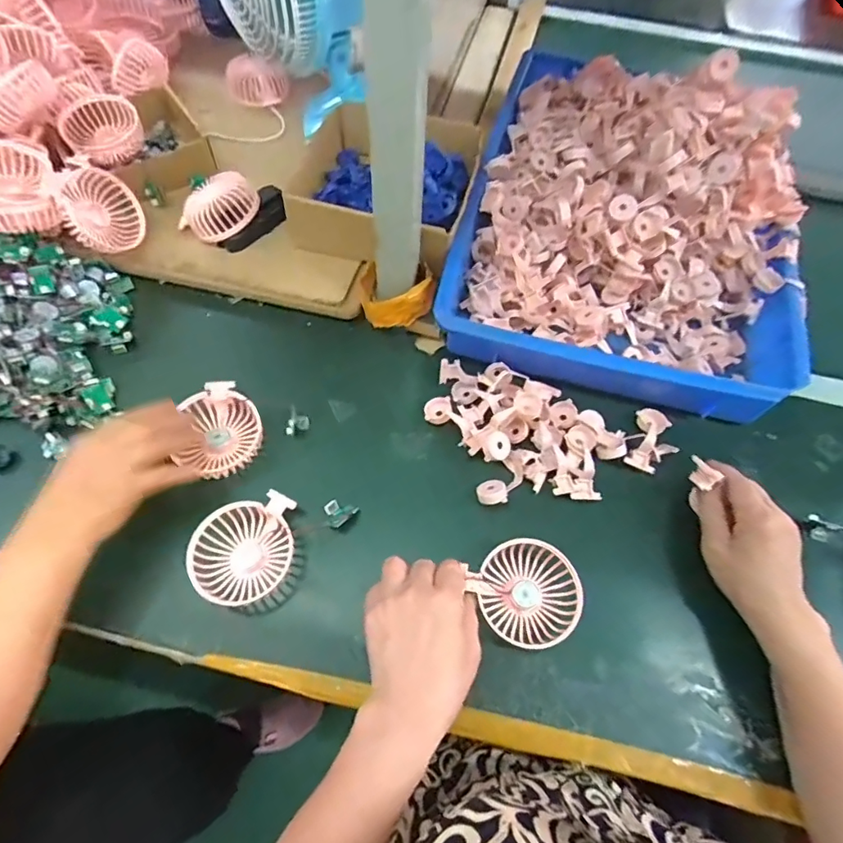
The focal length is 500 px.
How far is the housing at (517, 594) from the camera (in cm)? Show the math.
Edge pixels: (466, 590), (583, 590)
Physical size ≈ 10.4 cm
Size in the image = 583 - 466 = 117 px
Depth = focal length × physical size / size in the image = 500 × 10.4 / 117 = 44.4 cm
